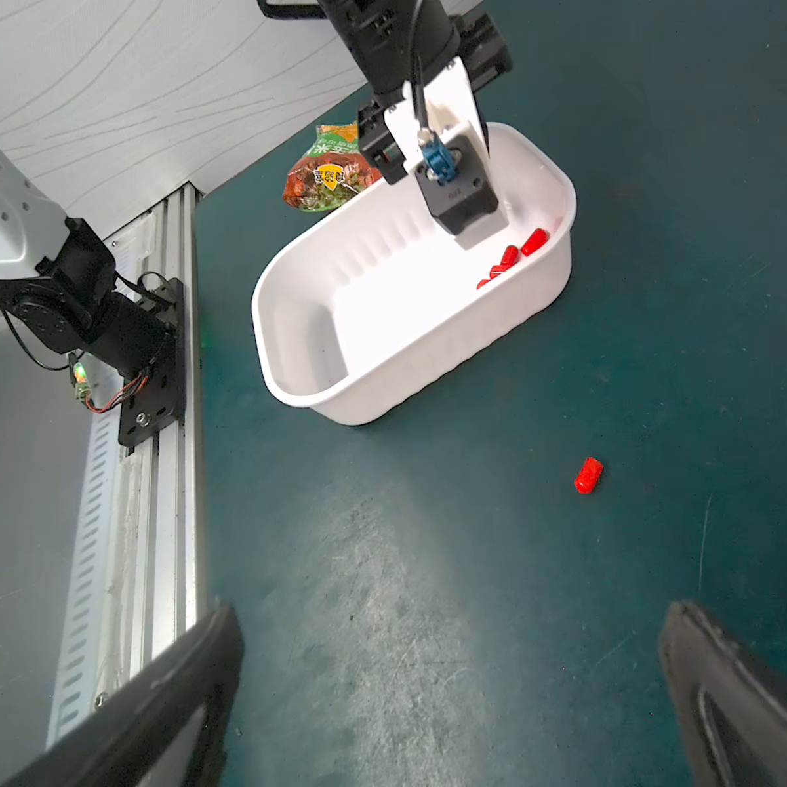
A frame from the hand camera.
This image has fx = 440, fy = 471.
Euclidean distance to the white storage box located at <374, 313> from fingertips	13 inches.
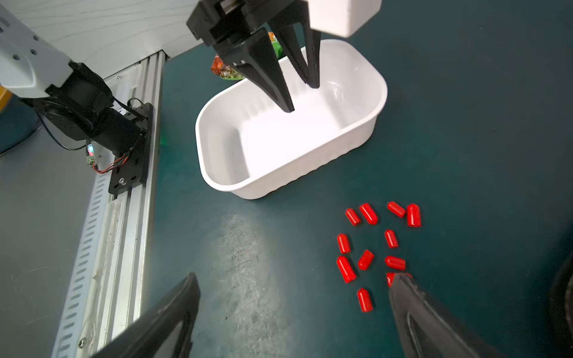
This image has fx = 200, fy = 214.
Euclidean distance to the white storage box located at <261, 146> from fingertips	10 inches.
